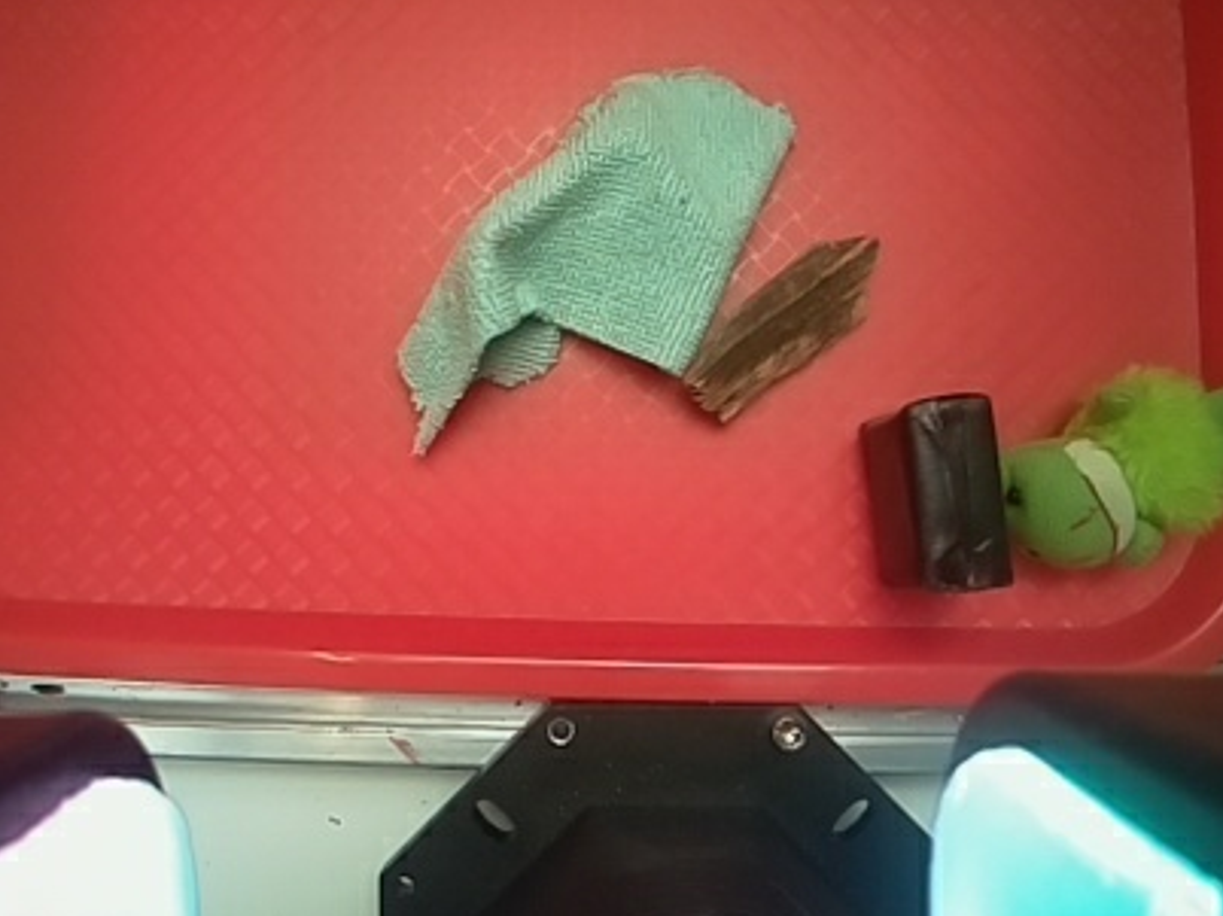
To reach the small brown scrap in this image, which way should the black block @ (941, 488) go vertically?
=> Up.
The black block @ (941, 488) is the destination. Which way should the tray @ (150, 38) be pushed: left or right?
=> Right.
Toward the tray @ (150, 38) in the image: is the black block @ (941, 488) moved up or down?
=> Up.
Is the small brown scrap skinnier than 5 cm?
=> Yes.
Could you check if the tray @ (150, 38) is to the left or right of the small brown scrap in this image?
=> Left.
